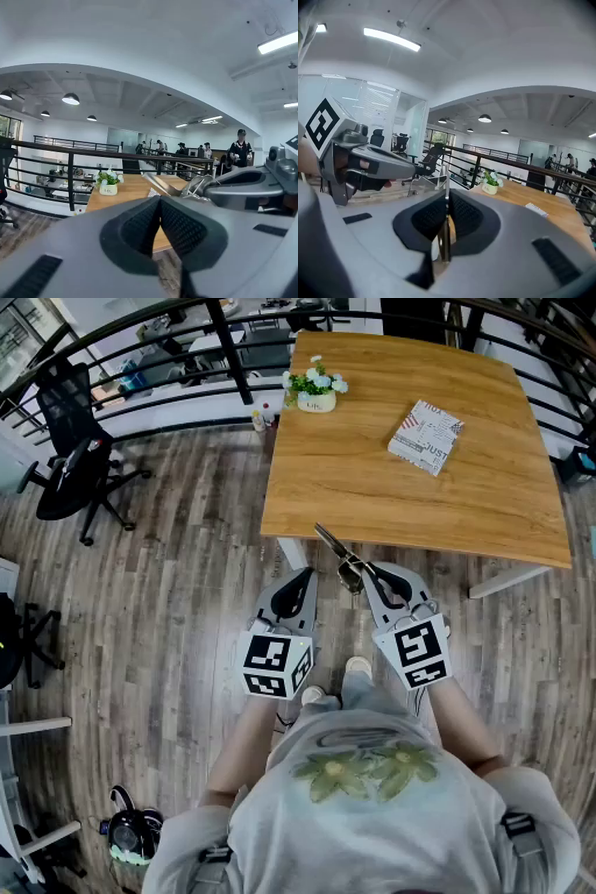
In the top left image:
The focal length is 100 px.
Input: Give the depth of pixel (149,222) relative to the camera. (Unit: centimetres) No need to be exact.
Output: 9 centimetres.
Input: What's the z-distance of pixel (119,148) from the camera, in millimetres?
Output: 6138 millimetres.
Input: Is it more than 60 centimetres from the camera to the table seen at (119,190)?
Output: Yes.
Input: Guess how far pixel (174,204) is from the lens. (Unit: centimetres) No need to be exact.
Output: 9 centimetres.
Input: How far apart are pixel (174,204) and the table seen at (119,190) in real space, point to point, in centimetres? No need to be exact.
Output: 79 centimetres.
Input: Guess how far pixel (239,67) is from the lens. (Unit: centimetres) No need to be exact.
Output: 173 centimetres.
